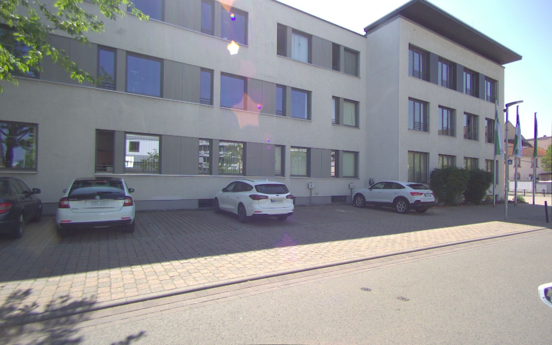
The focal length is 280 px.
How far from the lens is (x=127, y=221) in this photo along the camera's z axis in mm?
7164

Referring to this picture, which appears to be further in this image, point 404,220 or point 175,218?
point 404,220

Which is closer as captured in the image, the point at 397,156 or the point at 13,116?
the point at 13,116

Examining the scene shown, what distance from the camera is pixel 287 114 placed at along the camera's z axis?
16.1 m

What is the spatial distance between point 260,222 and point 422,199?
862 cm

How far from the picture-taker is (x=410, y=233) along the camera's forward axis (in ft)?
27.1

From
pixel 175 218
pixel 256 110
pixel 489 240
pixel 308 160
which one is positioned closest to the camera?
pixel 489 240

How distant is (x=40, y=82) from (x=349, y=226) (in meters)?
12.1

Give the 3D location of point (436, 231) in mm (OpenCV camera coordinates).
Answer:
(4827, 1678, 8613)

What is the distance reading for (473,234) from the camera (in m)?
8.33

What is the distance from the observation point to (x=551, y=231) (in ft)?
30.4

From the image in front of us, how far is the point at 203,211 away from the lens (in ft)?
38.4

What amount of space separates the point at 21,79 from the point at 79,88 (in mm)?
1699

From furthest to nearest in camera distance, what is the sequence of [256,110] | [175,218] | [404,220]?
[256,110]
[404,220]
[175,218]

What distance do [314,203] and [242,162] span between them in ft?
15.2

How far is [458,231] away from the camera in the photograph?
8754 mm

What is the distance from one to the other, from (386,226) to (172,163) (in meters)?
9.30

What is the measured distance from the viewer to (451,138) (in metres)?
20.4

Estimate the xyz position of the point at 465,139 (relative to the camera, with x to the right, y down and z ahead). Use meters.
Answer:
(14.21, -2.59, 21.48)

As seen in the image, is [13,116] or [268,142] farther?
[268,142]

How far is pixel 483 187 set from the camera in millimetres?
22903

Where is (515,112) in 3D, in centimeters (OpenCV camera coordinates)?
(1738, -440, 2074)

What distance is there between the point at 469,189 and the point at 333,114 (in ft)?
36.2
